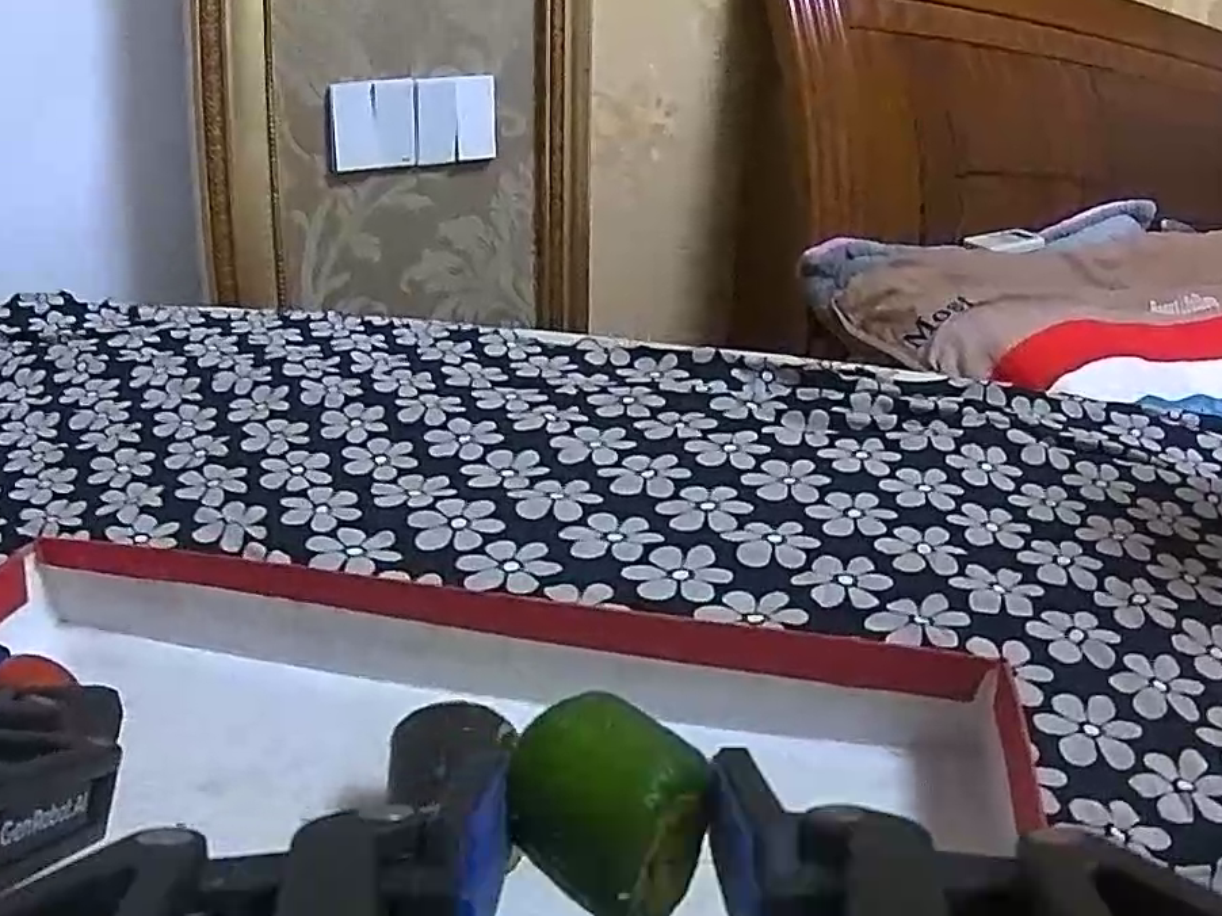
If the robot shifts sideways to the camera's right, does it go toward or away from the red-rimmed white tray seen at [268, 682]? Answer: Away from.
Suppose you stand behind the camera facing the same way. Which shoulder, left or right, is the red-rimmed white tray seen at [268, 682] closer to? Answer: Left.
